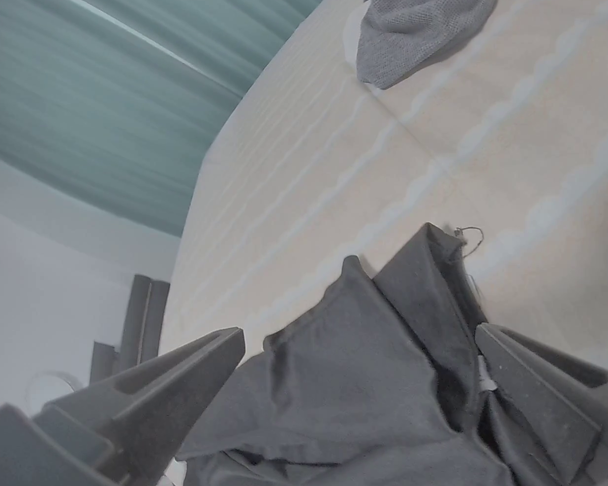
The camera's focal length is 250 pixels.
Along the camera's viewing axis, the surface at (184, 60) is 124 centimetres out.
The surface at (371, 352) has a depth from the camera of 17 centimetres.
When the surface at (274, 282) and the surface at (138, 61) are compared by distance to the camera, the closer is the surface at (274, 282).
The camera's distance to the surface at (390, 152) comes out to 21 centimetres.
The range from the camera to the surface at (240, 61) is 127 centimetres.
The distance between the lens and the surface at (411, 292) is 15 centimetres.
